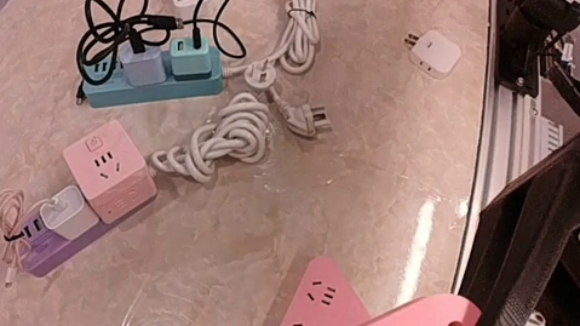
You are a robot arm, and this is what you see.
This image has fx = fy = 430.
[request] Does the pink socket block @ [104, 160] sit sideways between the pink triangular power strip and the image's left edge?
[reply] yes
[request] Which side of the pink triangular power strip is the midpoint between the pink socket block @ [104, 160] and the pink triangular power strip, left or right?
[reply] left
